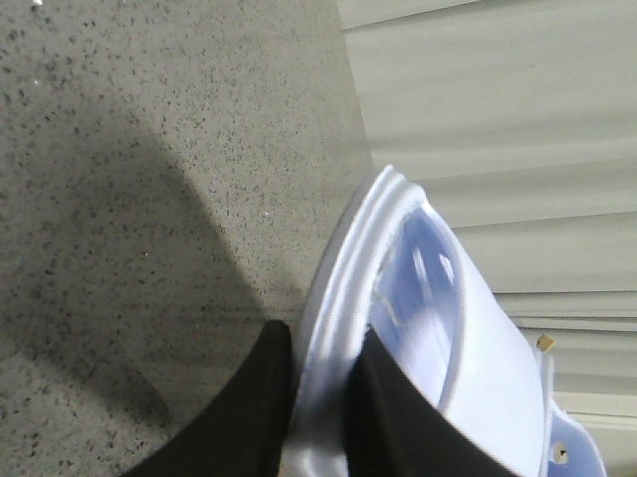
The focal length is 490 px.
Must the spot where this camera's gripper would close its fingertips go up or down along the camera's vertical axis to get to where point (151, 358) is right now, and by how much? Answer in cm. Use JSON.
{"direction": "down", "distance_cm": 2.8}

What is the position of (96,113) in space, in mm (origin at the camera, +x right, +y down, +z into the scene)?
(-85, -40, 188)

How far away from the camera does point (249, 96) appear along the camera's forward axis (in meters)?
0.320

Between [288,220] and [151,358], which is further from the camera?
[288,220]

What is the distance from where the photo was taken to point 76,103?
17.9 centimetres

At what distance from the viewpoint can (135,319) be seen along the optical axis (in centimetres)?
20.7

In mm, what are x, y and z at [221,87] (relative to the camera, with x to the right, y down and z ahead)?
(-56, -75, 284)

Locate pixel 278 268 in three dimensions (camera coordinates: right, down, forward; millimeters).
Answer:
(-30, 37, 359)

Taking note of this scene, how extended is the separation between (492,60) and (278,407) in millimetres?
573

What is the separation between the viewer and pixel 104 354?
0.188 metres

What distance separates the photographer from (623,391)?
1.169 m

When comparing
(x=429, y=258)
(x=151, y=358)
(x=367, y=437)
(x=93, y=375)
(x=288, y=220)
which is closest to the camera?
(x=367, y=437)

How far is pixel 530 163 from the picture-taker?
67.2cm

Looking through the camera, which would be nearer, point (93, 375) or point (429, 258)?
point (429, 258)

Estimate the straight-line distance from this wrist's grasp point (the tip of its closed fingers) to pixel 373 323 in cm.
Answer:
3.0

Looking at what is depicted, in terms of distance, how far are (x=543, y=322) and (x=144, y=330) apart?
0.976 meters

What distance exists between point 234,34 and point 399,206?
0.753 feet

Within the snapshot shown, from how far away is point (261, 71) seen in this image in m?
0.339

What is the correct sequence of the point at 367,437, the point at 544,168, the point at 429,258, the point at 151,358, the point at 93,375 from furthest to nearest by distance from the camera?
the point at 544,168 → the point at 151,358 → the point at 93,375 → the point at 429,258 → the point at 367,437

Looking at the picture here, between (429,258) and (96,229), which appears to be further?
(96,229)

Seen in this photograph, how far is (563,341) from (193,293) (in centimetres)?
103.0

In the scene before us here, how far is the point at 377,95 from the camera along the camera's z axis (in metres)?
0.641

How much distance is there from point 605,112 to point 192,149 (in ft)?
1.864

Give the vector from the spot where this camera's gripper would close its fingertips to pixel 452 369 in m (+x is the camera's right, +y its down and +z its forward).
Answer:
(0.037, 0.009, 0.020)

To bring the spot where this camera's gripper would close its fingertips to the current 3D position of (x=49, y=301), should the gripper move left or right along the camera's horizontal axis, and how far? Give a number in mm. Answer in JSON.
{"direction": "left", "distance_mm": 90}

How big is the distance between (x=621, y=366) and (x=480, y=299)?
1162 millimetres

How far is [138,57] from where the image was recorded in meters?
0.214
